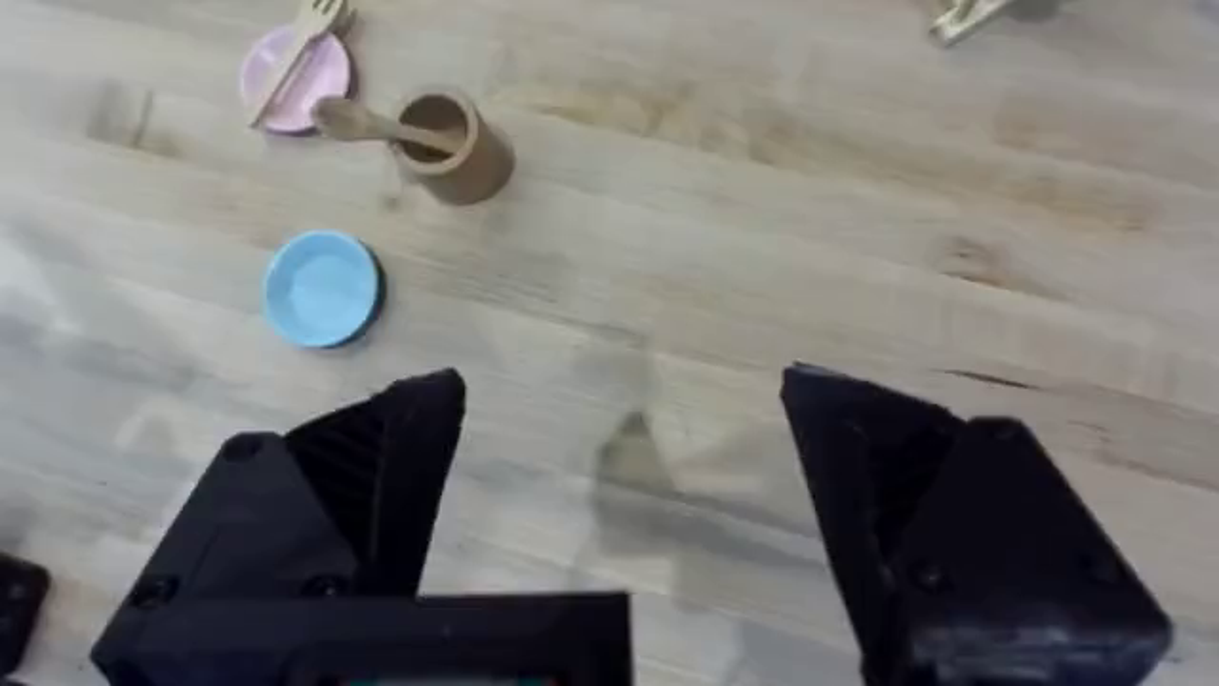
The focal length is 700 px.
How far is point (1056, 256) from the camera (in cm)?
43.4
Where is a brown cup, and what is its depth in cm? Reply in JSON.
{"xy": [463, 178], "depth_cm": 43.2}
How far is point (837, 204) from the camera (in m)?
0.451
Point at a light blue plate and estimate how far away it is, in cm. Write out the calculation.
Location: (324, 275)
Edges: (263, 288), (379, 288)
Apparent size = 379 − 263 = 116 px
Real size ≈ 8.0 cm
Distance from the camera = focal length × real size ÷ apparent size = 700 × 8.0 ÷ 116 = 48.3 cm
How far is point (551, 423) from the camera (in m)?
0.447
